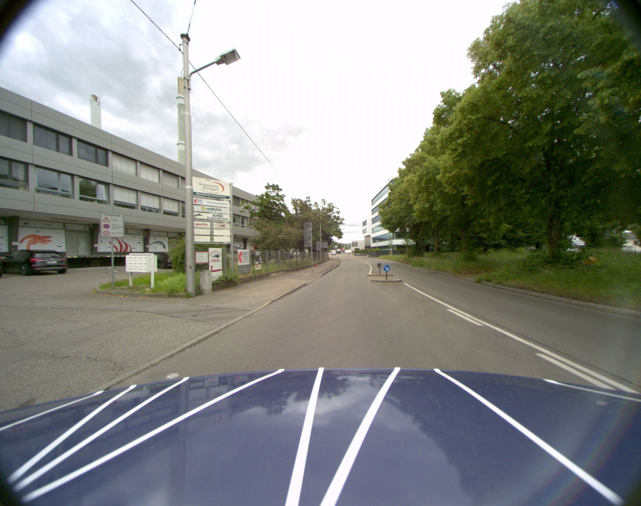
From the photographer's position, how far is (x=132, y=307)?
7.07 metres

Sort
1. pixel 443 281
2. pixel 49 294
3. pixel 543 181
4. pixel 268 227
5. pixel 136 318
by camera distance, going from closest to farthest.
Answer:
pixel 136 318 < pixel 49 294 < pixel 543 181 < pixel 443 281 < pixel 268 227

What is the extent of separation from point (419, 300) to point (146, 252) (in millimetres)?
30440

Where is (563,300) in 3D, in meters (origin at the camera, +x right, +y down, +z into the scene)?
(8.59, 1.60, 7.99)

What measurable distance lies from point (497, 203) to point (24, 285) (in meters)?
25.7

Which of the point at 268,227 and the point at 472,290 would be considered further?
the point at 268,227

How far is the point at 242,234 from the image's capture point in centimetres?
4008

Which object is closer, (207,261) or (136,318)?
(136,318)

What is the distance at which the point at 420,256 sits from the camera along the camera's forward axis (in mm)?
32768

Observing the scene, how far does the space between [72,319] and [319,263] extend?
2975cm

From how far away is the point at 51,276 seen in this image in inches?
597

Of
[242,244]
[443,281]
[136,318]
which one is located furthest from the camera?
[242,244]

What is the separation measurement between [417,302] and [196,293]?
8.12 metres

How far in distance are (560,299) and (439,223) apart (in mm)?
16574

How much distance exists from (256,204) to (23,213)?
1663cm

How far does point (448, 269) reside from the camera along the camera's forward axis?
1792cm

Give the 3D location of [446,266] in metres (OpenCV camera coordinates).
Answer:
(10.36, 0.89, 18.61)

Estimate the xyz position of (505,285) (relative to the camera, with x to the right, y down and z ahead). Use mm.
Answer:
(9098, 1470, 11127)

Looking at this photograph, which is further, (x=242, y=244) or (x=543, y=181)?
(x=242, y=244)

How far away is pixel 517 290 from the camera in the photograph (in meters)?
10.2

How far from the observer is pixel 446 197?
55.5 feet

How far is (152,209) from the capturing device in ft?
82.3

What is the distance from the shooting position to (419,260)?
96.8 ft
